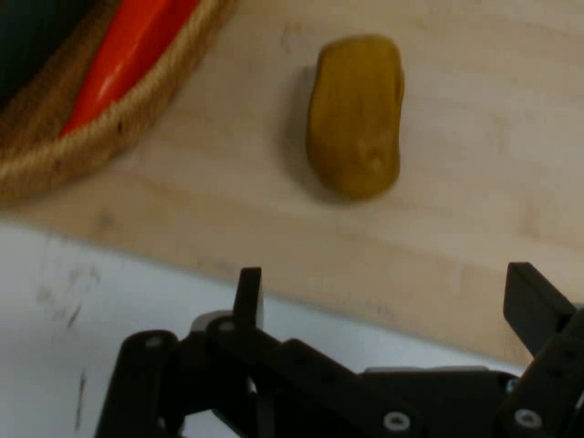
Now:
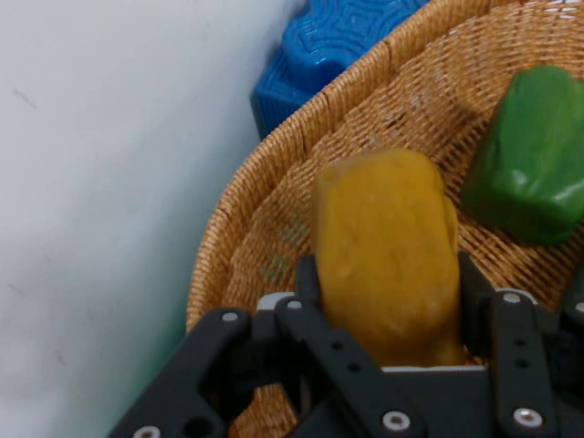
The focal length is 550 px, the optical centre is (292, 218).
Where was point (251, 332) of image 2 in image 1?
on the gripper
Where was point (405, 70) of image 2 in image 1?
out of view
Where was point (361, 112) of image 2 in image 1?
out of view
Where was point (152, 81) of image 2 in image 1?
out of view
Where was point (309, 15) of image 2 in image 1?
out of view
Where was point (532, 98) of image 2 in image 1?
out of view
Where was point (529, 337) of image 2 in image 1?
on the gripper
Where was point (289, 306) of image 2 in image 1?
on the gripper
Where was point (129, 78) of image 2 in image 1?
out of view
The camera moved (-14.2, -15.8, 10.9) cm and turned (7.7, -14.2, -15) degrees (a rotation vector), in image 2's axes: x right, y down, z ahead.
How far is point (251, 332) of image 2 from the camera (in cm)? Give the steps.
Same point in image 1: it moves with the camera, so can't triangulate
Estimated depth ~ 14.4 cm
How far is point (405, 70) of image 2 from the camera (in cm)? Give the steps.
Same point in image 1: out of view, so can't triangulate
Estimated depth ~ 31.4 cm
